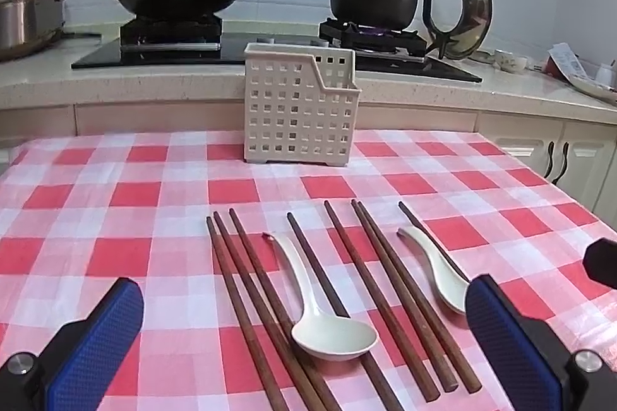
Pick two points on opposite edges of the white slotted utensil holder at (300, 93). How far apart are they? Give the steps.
Actual span ≈ 14.1 cm
Edges: (245, 102), (357, 106)
Span in the image = √((357 − 245)² + (106 − 102)²) = 112 px
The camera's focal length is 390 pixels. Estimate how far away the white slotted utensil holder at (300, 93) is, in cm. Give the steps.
Depth = focal length × actual span / span in the image = 390 × 14.1 / 112 = 49.1 cm
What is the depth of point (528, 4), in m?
1.251
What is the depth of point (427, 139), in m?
0.662
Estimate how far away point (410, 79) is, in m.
0.665
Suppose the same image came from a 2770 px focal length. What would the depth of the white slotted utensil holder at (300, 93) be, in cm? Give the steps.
Depth = focal length × actual span / span in the image = 2770 × 14.1 / 112 = 348.7 cm
